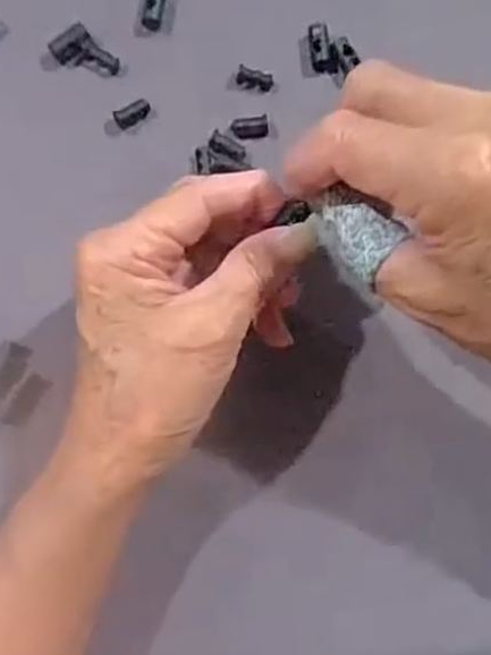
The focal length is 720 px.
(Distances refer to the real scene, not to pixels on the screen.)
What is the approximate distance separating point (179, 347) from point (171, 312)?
0.013 m

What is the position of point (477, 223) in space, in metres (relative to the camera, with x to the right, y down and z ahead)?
(0.068, -0.029, 0.214)

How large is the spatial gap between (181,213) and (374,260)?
0.071m

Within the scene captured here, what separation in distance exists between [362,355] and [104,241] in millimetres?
125

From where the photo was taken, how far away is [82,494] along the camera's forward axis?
251mm

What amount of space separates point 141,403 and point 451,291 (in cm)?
11.0

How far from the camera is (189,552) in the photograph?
0.985 ft

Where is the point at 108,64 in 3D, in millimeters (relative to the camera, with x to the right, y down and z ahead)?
(-61, -115, 344)

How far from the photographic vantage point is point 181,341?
0.252 metres

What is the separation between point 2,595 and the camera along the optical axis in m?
0.247

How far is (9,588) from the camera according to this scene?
0.812ft

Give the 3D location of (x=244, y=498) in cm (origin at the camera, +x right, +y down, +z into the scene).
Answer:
(-0.1, 7.5, 30.7)

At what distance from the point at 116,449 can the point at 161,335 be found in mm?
43

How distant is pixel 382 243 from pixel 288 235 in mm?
44

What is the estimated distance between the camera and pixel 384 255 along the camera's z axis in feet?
0.807

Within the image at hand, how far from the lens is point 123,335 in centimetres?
25.2

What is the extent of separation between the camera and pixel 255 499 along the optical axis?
30.7 centimetres

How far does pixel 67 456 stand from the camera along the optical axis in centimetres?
25.5
